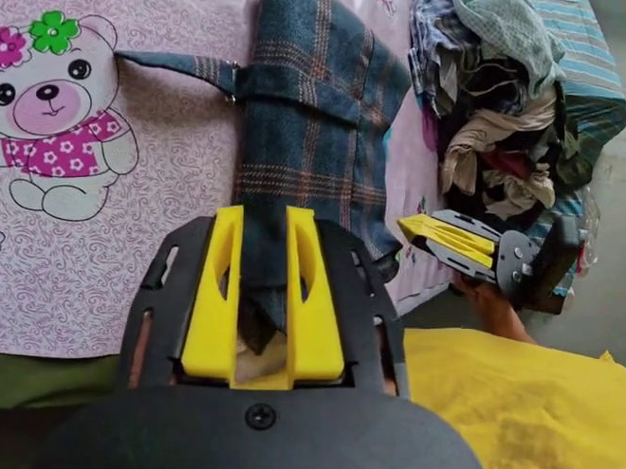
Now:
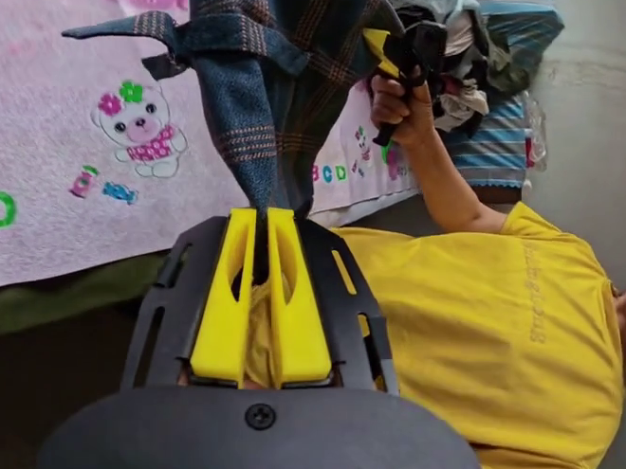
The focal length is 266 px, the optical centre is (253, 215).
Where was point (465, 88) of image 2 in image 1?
[536, 173]
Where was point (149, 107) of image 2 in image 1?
[77, 66]
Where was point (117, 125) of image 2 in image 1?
[0, 89]
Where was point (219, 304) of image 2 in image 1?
moved
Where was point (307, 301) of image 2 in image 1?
moved
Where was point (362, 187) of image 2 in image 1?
[410, 277]
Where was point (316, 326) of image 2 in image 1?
moved
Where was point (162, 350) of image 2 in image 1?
on the gripper
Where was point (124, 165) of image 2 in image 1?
out of view
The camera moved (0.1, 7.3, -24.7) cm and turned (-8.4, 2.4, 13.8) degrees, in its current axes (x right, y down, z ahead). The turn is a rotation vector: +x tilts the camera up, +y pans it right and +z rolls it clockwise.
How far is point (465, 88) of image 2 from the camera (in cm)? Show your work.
Same point in image 1: (536, 173)
Lens distortion: too large to triangulate
Depth ≈ 88.6 cm
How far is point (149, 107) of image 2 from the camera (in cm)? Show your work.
Same point in image 1: (77, 66)
Lens distortion: too large to triangulate
Depth ≈ 37.7 cm
